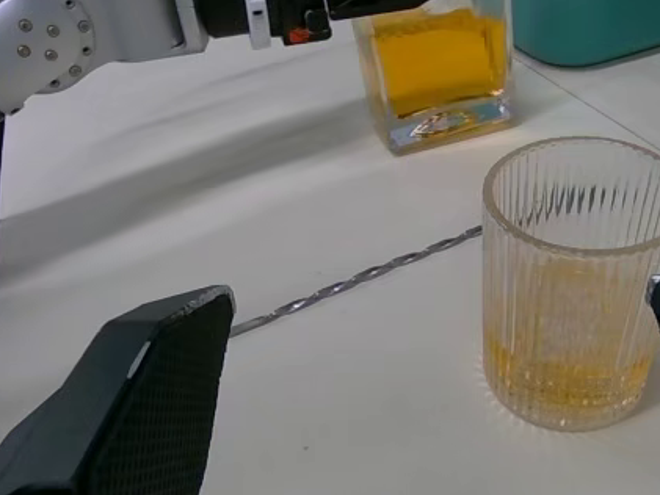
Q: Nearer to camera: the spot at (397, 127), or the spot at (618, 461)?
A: The spot at (618, 461).
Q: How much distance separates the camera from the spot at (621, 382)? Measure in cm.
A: 21.3 cm.
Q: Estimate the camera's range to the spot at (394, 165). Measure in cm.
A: 39.0 cm.
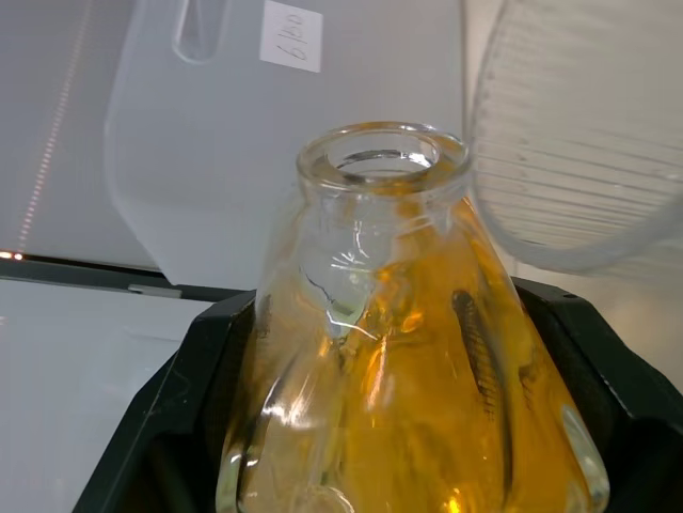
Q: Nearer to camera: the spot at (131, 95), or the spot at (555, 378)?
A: The spot at (555, 378).
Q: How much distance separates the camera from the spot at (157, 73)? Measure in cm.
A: 25.5 cm.
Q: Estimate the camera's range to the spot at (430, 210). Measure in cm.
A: 8.5 cm.
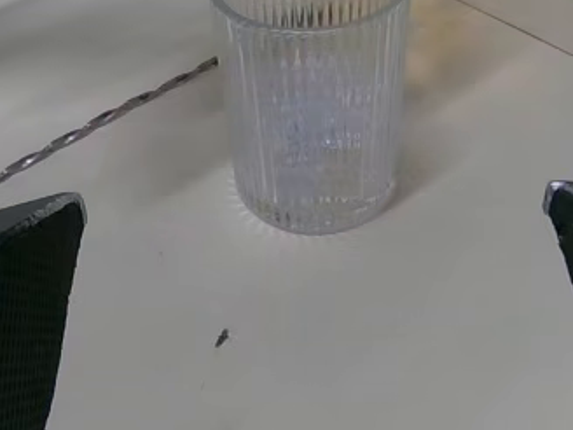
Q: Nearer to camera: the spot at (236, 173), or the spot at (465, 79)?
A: The spot at (236, 173).
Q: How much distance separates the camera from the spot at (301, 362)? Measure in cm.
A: 23.2 cm.
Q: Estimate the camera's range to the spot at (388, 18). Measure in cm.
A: 20.8 cm.
